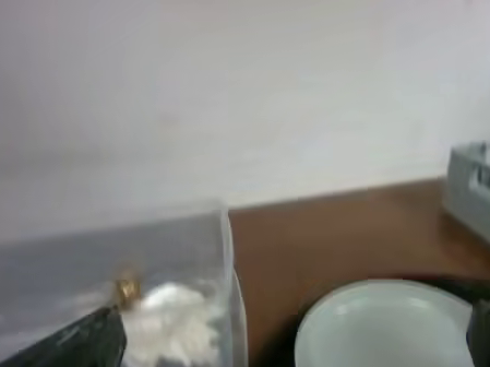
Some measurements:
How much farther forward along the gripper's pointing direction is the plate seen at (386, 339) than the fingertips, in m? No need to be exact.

0.18 metres in the pointing direction.

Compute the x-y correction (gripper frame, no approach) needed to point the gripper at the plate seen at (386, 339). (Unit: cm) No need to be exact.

It's 9 centimetres right and 20 centimetres down.

